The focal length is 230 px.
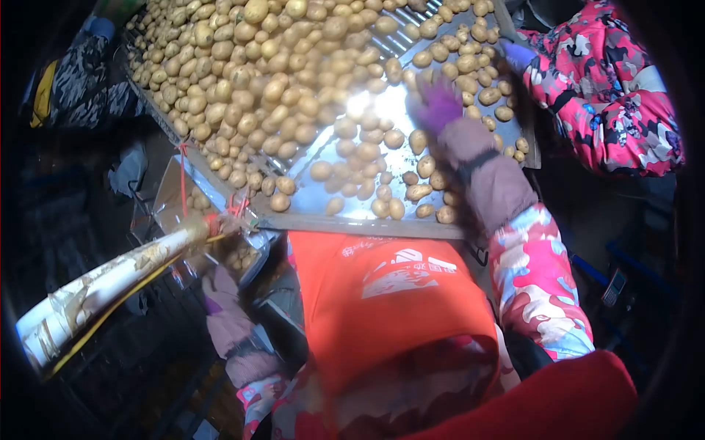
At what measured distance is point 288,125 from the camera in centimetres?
45.7

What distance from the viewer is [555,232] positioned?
0.218 meters

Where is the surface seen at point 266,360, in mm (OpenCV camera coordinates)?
(-162, 279, 375)

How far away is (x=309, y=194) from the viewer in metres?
0.536

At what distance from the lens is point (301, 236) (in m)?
0.560

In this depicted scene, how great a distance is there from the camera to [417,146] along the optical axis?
19.15 inches

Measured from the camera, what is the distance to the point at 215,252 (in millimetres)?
657

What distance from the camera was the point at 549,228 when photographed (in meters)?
0.225

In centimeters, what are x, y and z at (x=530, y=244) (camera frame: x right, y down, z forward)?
(24.7, 2.9, 23.0)

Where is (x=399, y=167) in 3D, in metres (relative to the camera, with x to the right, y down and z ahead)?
(0.119, -0.127, 0.498)

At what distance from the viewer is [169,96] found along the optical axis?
1.232 ft

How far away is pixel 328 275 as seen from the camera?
0.482 metres
